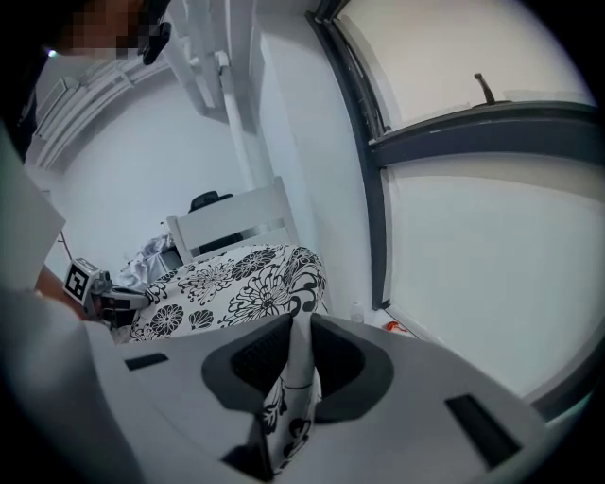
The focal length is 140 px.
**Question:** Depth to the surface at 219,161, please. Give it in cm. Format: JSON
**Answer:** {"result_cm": 113.0}

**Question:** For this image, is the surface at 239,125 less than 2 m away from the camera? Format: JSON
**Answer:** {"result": true}

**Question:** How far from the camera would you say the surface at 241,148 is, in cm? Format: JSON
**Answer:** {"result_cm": 108.9}

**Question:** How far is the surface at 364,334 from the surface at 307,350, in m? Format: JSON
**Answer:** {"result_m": 0.047}

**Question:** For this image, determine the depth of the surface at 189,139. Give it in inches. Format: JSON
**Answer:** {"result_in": 38.6}

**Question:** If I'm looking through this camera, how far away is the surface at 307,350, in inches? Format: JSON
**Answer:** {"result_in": 3.6}

